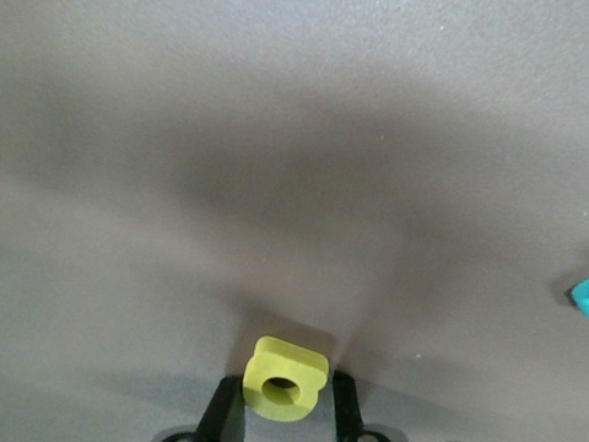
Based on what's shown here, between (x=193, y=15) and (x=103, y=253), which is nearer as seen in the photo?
(x=193, y=15)

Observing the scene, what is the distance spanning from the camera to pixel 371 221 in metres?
0.13

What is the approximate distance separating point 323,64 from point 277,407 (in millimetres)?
101

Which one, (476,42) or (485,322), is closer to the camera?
(476,42)

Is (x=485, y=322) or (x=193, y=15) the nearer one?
(x=193, y=15)

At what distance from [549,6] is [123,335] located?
151mm

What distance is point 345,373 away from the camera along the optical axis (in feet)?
0.50

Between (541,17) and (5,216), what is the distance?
154mm

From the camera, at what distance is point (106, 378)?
159 millimetres

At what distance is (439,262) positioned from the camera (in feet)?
0.45

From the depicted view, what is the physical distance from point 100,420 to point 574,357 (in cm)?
15.8

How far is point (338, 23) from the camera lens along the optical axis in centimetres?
11.7

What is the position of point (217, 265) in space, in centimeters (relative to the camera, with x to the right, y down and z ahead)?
(-2.2, 1.3, 14.2)

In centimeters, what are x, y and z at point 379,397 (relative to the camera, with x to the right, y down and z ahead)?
(2.8, 5.8, 15.4)

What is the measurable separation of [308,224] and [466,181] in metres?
0.04

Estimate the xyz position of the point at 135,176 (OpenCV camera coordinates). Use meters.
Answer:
(-0.044, -0.012, 0.134)

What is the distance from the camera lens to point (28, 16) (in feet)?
0.40

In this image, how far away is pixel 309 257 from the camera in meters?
0.14

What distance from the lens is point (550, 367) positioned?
14.5 cm

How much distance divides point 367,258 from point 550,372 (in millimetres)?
71

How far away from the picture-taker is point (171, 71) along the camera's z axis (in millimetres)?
124
